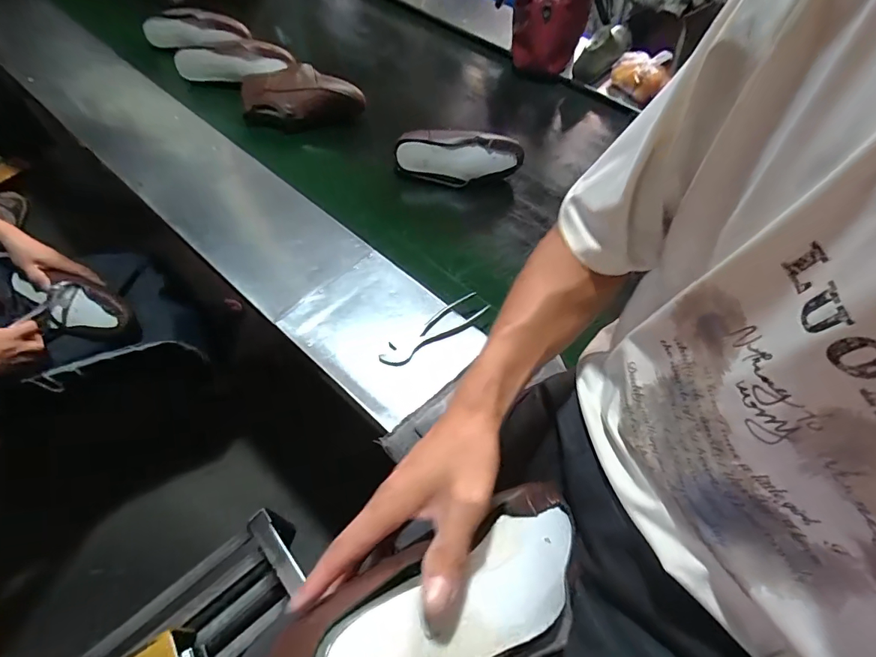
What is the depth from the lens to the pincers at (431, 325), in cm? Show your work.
Opposite edges: (383, 363), (488, 303)
Actual span across the view ~ 19.4 cm
Span in pixels = sqrt((488 - 383)**2 + (363 - 303)**2) = 121 px
Focal length ~ 440 px
Distance from the camera = focal length * actual span / span in pixels = 440 * 19.4 / 121 = 70.5 cm
